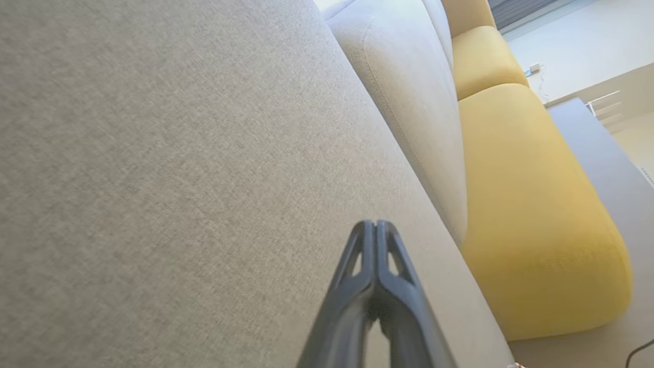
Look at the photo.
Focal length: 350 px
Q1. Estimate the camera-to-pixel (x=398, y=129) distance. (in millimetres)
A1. 657 millimeters

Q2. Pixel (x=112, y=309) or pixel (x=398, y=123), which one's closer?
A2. pixel (x=112, y=309)

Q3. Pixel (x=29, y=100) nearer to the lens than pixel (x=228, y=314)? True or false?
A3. true

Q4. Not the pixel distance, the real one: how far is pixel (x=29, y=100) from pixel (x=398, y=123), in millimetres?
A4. 580 millimeters

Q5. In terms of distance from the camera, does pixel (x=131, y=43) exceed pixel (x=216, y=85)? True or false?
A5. false

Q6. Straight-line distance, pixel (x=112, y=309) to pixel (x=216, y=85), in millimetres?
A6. 128 millimeters

